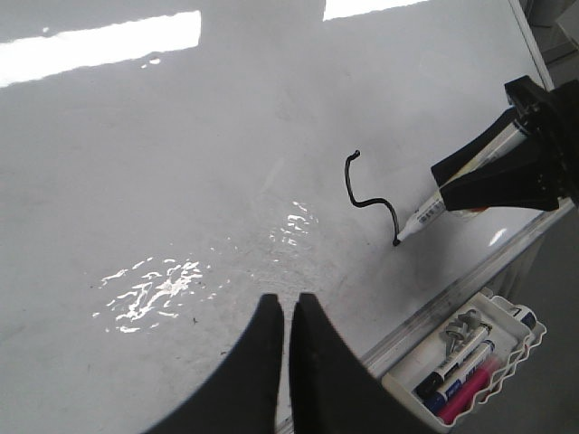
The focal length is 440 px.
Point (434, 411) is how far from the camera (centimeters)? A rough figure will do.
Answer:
47
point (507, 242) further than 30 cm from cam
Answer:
Yes.
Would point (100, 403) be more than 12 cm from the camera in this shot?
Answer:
Yes.
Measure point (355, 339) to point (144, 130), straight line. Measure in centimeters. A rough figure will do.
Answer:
21
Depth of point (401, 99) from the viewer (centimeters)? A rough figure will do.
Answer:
41
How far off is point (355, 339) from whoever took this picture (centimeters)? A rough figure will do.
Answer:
33
